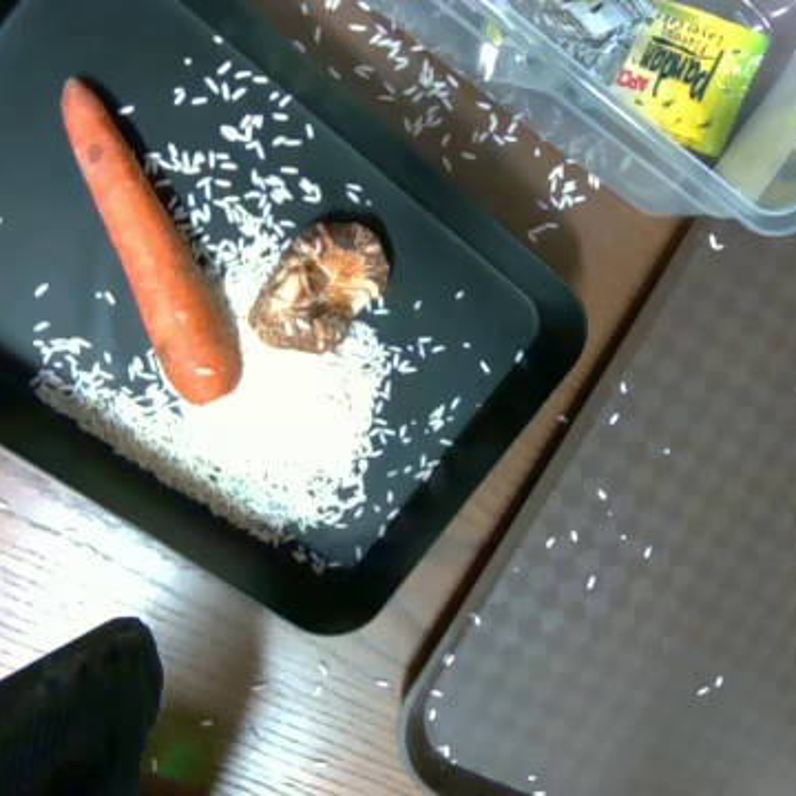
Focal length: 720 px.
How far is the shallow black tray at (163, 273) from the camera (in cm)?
29.0
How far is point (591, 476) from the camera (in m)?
0.36
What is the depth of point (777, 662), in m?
0.41
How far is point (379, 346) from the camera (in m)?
0.33
